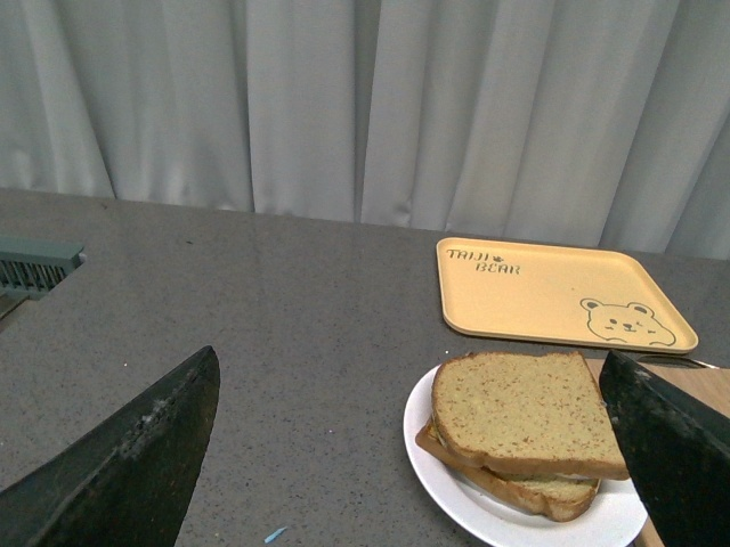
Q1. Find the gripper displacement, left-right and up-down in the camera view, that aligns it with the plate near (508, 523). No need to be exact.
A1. 93 mm to the right, 247 mm down

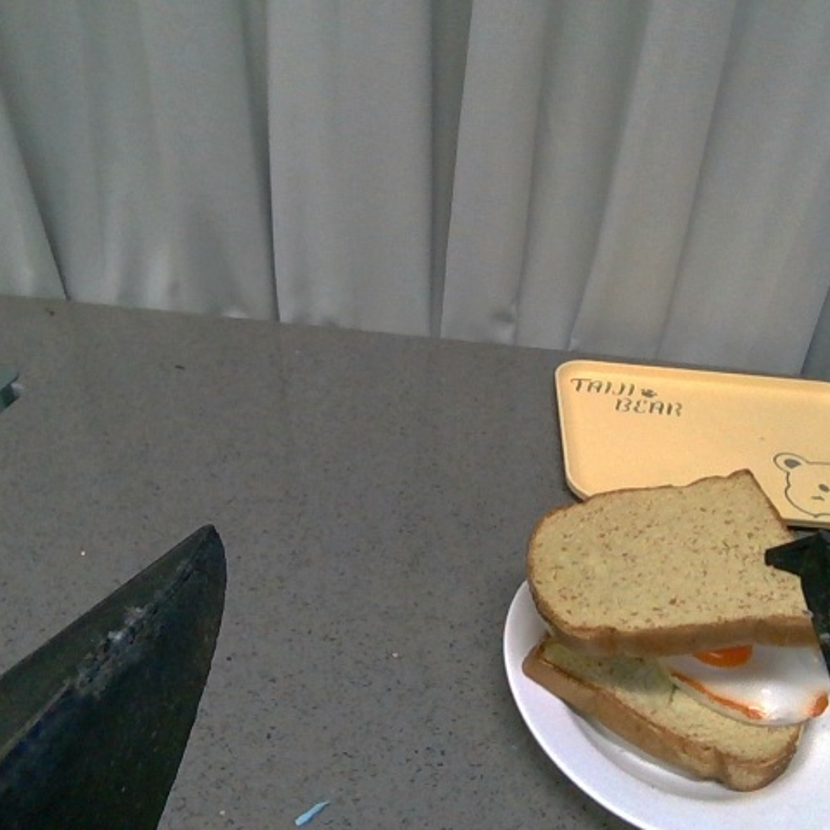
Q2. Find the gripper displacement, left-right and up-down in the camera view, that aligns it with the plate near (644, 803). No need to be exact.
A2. 81 mm to the right, 241 mm down

